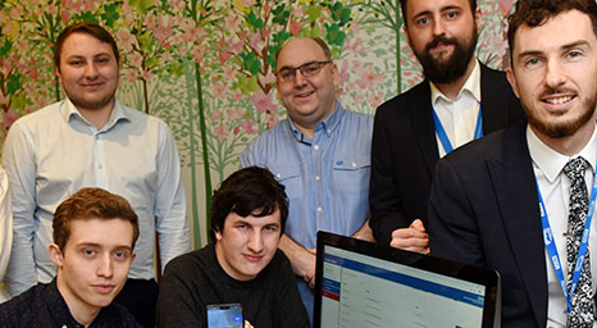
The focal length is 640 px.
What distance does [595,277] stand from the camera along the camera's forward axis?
1.69 meters

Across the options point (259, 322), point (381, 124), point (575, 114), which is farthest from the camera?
point (381, 124)

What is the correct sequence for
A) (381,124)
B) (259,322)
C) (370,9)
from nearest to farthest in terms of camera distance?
(259,322), (381,124), (370,9)

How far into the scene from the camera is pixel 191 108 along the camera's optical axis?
11.9 feet

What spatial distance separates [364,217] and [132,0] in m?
1.94

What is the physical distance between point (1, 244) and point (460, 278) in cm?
175

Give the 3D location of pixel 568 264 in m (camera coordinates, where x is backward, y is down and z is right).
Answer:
(-1.69, 0.26, 0.70)

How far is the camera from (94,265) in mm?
1663

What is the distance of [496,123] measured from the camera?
2270 mm

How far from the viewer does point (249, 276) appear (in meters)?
2.08

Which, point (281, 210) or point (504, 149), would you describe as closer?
point (504, 149)

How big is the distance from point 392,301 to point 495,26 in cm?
215

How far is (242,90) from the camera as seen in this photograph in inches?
140

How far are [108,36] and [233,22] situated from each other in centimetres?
94

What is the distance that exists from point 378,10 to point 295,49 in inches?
35.1

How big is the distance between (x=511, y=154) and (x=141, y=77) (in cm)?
248

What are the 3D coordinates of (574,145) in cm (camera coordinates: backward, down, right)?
(-172, -5, 72)

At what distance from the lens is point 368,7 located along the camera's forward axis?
3.36m

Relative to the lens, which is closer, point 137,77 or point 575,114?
point 575,114

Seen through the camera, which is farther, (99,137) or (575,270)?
(99,137)

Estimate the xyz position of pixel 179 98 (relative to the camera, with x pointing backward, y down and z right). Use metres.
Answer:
(-3.64, -0.37, -0.68)

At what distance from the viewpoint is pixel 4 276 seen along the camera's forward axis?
2.47 m

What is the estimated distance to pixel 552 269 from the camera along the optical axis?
1698mm
